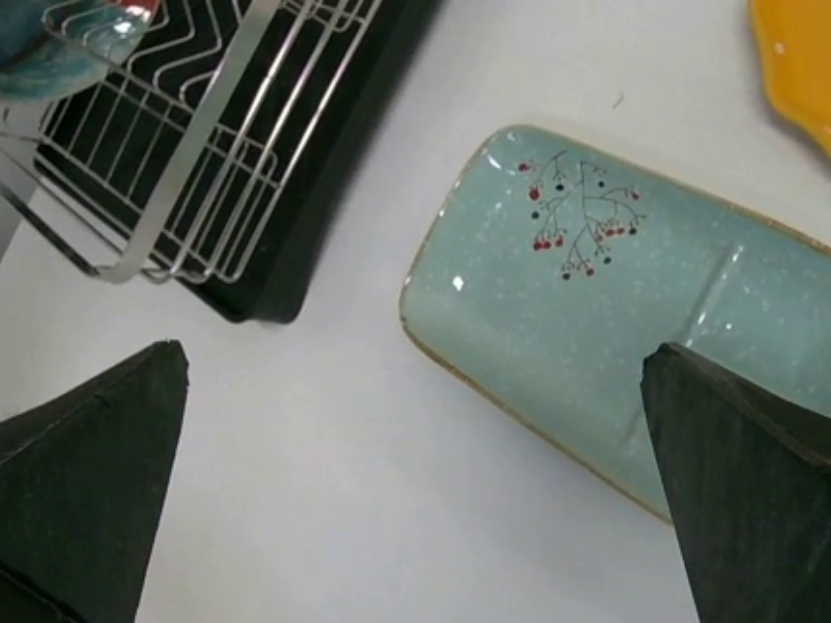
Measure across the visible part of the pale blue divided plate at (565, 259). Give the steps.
Actual size ≈ 13.7 cm
Opposite edges: (566, 450), (710, 197)
Apparent size = √((710 - 566)² + (450 - 197)²) = 291 px
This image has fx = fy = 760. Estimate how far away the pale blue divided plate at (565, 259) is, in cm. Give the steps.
Distance = focal length · actual size / apparent size = 760 · 13.7 / 291 = 35.8 cm
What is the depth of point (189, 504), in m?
0.49
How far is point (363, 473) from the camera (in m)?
0.43
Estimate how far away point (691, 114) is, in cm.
38.1
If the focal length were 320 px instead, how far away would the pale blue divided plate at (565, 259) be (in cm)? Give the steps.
Distance = focal length · actual size / apparent size = 320 · 13.7 / 291 = 15.1 cm
